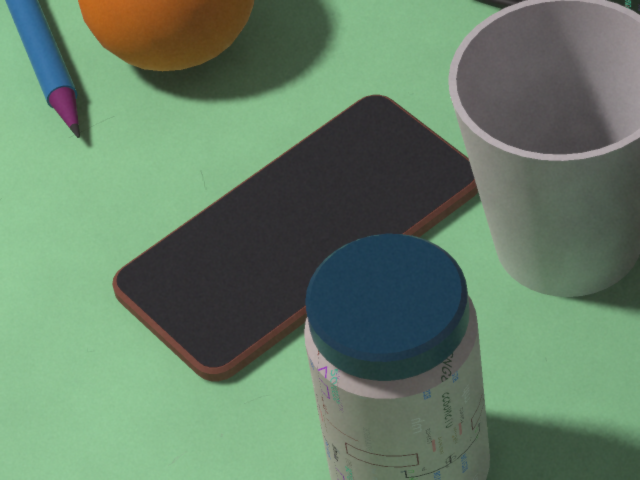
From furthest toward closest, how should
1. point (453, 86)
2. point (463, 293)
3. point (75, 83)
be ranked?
point (75, 83)
point (453, 86)
point (463, 293)

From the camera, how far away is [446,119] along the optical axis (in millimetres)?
982

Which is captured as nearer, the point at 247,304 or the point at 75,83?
the point at 247,304

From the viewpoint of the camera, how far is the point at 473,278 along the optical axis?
0.93 meters

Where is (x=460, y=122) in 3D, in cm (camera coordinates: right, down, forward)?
(5.3, -4.4, 85.6)

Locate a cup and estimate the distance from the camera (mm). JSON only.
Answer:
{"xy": [560, 107], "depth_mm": 919}

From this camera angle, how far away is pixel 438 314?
77.7 cm

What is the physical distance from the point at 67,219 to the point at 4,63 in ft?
0.34

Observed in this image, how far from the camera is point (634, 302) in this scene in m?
0.91

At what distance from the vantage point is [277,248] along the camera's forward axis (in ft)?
3.07

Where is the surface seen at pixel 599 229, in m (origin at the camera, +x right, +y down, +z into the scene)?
(0.107, -0.004, 0.874)

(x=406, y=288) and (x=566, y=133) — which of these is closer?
(x=406, y=288)

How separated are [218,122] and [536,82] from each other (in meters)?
0.16

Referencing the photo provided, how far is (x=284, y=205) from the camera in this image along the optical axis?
3.117ft

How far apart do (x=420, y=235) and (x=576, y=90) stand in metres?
0.09

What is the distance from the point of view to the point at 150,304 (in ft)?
3.03

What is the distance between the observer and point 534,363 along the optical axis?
89.5 cm

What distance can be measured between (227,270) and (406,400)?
16.8cm

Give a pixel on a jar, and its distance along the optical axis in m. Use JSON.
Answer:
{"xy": [396, 363], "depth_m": 0.770}
